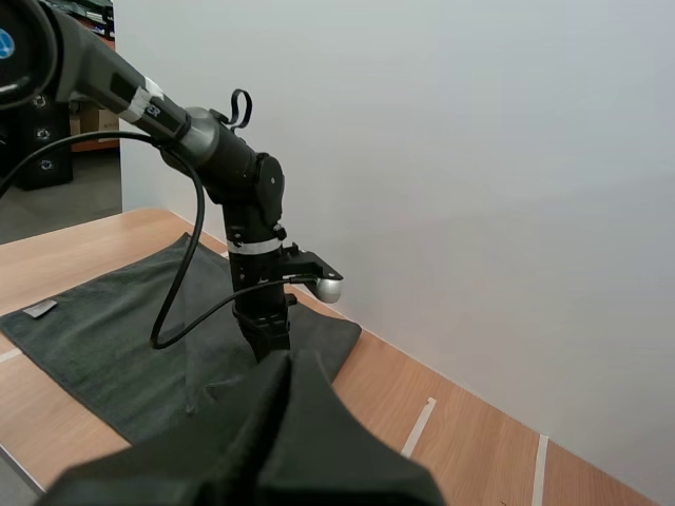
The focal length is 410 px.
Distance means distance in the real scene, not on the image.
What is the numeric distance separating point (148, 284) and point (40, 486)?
0.316m

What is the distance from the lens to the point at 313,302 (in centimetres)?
72.4

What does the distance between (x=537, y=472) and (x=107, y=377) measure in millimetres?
565

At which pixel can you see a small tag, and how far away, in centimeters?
(41, 309), 53.8 centimeters

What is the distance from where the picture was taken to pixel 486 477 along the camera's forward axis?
20.31 inches

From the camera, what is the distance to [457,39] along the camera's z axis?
1.573 ft

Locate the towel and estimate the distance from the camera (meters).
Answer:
(107, 338), 0.530 meters

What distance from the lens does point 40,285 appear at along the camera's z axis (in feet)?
1.894

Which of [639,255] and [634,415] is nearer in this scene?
[639,255]

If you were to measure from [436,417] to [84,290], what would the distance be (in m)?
0.539

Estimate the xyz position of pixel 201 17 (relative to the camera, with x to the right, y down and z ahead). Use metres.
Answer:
(-0.223, -0.381, 0.643)

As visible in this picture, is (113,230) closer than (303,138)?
No

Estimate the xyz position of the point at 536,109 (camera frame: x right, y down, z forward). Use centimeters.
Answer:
(22.3, -17.0, 46.5)

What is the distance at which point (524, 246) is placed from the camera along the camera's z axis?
524 millimetres

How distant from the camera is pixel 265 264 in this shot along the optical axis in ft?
1.431

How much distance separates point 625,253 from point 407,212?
27.0 cm

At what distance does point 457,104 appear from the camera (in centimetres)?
50.5

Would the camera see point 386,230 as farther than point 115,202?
No

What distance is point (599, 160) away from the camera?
45.2cm
